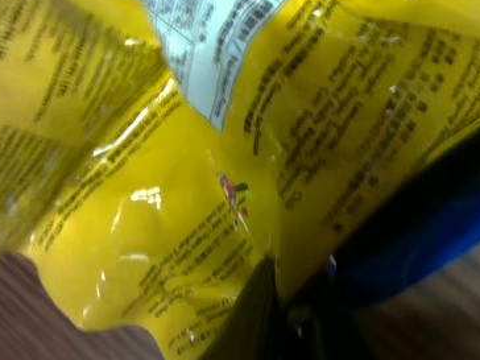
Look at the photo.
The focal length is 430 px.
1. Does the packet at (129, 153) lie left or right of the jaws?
left
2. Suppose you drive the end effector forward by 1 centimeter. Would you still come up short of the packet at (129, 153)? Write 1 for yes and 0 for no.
1
